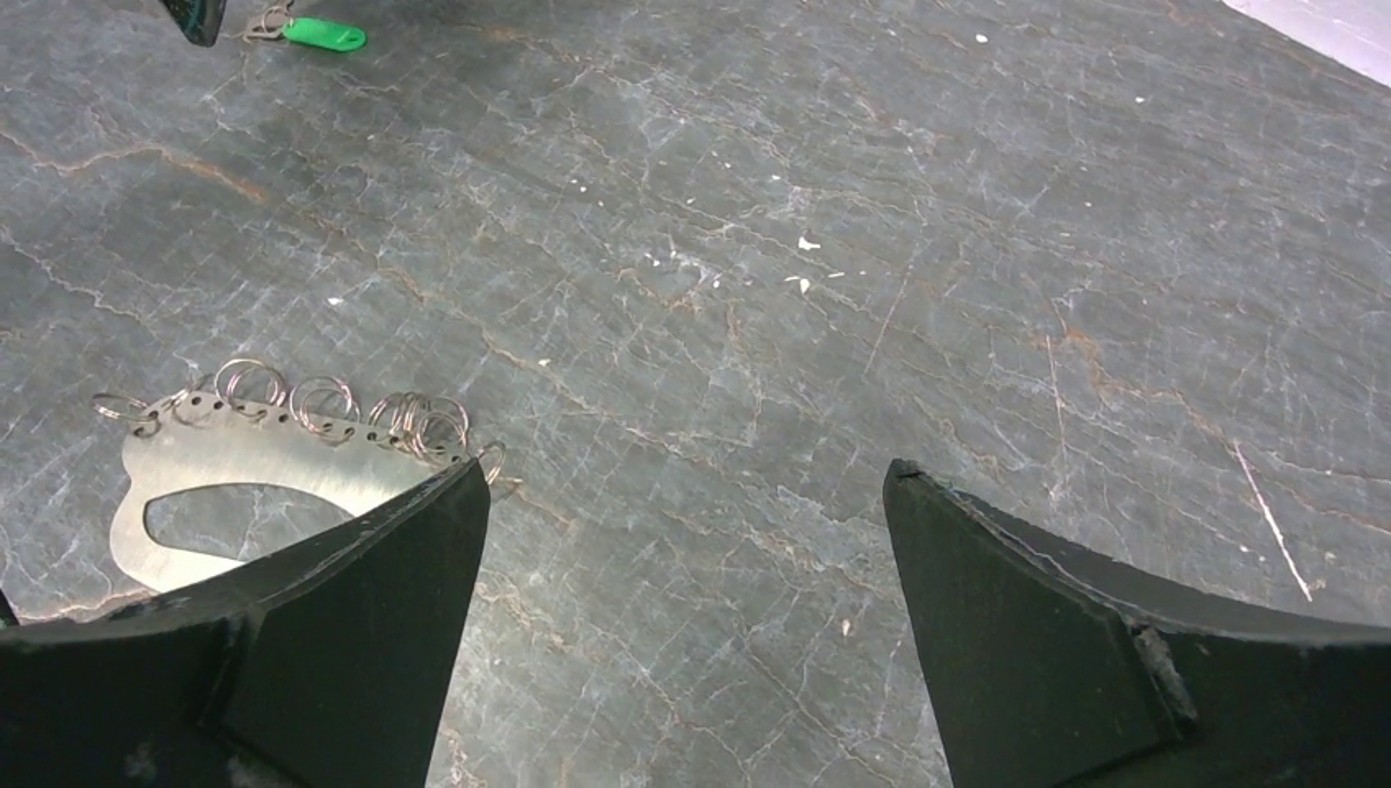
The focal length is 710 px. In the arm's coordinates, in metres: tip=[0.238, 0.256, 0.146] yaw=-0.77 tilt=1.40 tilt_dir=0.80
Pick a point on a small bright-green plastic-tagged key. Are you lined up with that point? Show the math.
Small bright-green plastic-tagged key: pixel (320, 33)
Spot straight below the gripper: (675, 616)
Offset right in the picture ≈ -0.213 m
Offset up in the picture ≈ 0.329 m
Picture right, in the arm's axes = (cos(yaw), sin(yaw)) = (cos(-0.77), sin(-0.77)) = (0.718, -0.696)
Picture up, in the arm's axes = (-sin(yaw), cos(yaw)) = (0.696, 0.718)
Move = offset right × picture right + offset up × picture up = -0.213 × (0.718, -0.696) + 0.329 × (0.696, 0.718) = (0.076, 0.384) m
Target = tip + move = (0.238, 0.256) + (0.076, 0.384) = (0.314, 0.640) m
Length of the move = √(0.076² + 0.384²) = 0.391 m
Lined up (within 0.02 m)? 0.391 ≥ 0.02, so no
